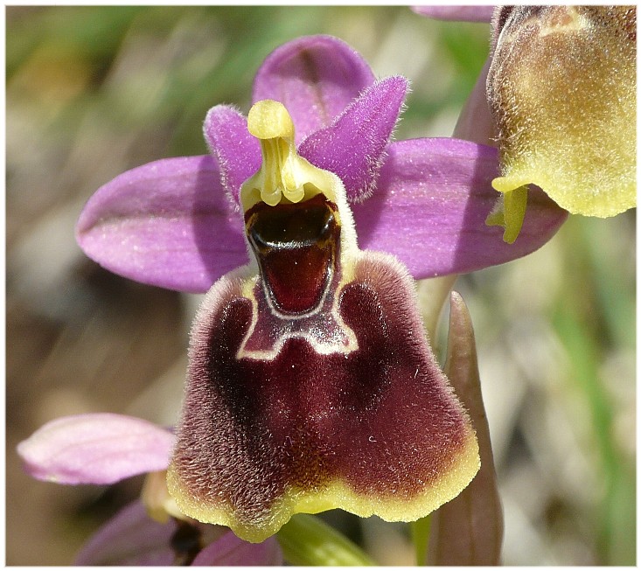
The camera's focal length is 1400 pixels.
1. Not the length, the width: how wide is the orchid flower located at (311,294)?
Approximately 2.1 centimetres.
